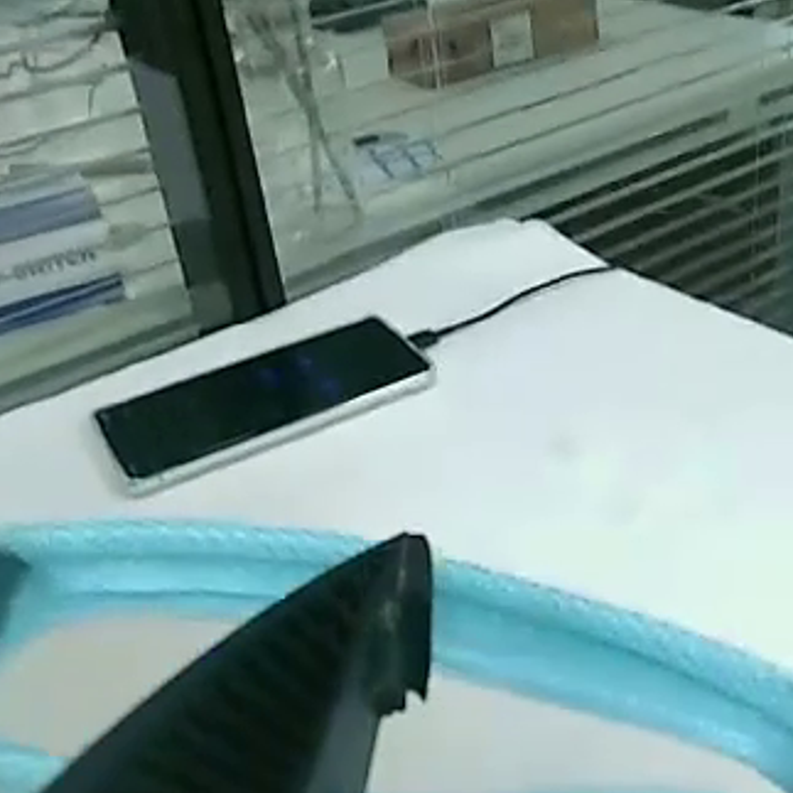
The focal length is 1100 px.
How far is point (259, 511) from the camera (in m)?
0.498
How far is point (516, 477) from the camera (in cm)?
50.6
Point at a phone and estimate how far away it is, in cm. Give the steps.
Pixel: (266, 398)
Opposite edges: (112, 453), (416, 347)
Span in pixels = sqrt((416 - 112)^2 + (453 - 347)^2) = 322 px
Physical span ≈ 16.4 cm
Distance from the camera = focal length * physical span / span in pixels = 1100 * 16.4 / 322 = 56.0 cm
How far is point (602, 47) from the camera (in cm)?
84.9
